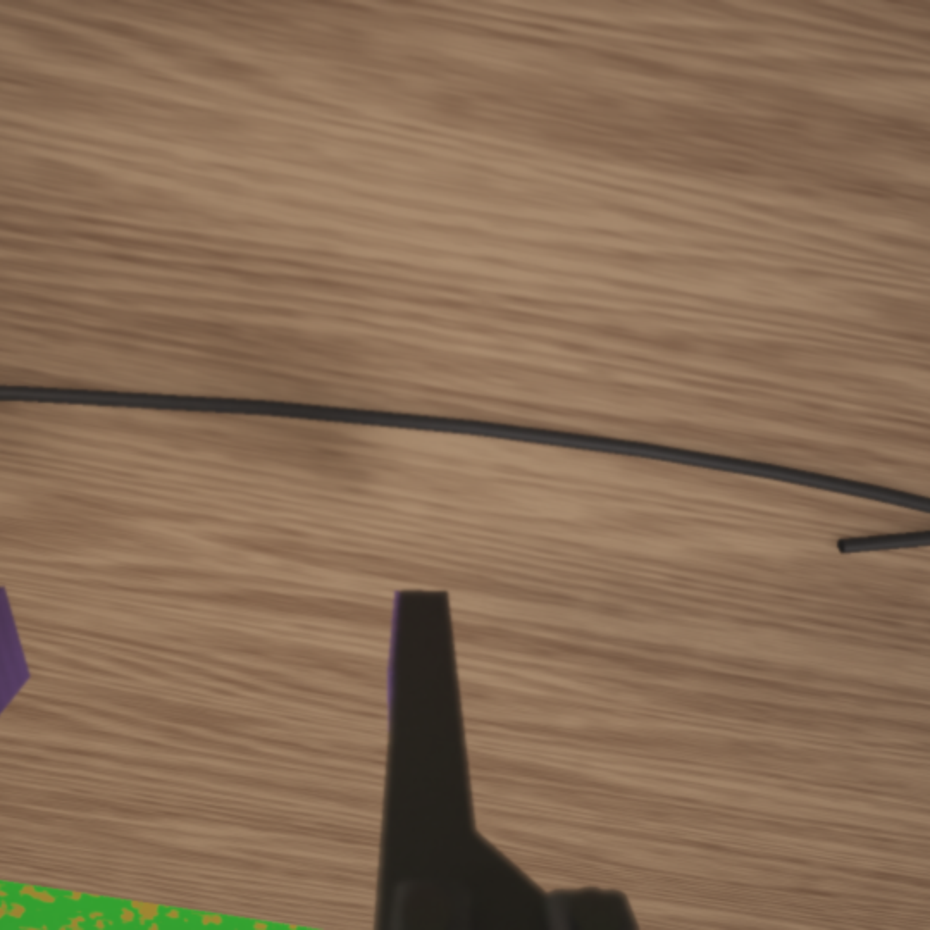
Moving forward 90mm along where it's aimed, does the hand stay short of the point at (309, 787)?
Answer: nope
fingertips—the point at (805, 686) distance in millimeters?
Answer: 167
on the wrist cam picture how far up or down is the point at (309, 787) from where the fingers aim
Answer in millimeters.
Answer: down by 107
